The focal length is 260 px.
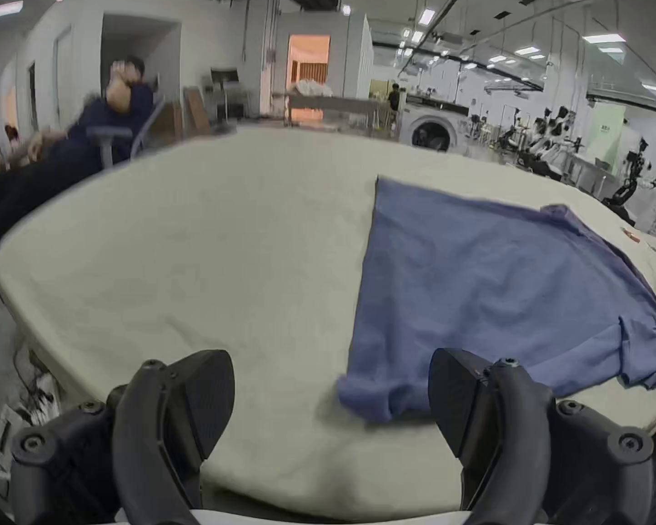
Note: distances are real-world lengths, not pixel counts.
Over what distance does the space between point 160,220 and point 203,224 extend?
3.04 inches

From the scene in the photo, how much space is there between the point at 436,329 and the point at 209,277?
9.34 inches

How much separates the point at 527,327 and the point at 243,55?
7.421m

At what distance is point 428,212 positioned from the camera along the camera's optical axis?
17.12 inches

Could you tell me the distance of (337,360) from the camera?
8.01 inches

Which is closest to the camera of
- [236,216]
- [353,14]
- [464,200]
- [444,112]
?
[236,216]

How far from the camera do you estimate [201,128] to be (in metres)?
4.516

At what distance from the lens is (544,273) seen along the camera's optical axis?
0.316 m

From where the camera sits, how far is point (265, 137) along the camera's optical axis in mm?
866

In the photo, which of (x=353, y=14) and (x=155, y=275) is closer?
(x=155, y=275)

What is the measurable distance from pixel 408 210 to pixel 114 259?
0.456 m

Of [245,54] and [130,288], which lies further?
[245,54]

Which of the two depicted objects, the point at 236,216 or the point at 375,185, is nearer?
the point at 236,216

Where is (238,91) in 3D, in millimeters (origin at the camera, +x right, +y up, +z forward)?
(-2181, 4049, 5012)

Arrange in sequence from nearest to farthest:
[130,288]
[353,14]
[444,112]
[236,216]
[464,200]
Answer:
[130,288], [236,216], [464,200], [444,112], [353,14]

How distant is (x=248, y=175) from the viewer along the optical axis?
507mm

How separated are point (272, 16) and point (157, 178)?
7.319 meters

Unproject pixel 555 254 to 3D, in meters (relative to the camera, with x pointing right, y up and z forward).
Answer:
(0.434, 0.003, 0.367)

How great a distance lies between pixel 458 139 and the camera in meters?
1.903

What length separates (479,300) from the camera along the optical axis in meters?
0.266

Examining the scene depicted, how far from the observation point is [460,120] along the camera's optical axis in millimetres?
1789

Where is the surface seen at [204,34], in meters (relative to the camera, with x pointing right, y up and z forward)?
(-2.768, 4.882, 3.665)

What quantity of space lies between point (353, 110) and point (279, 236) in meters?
2.039
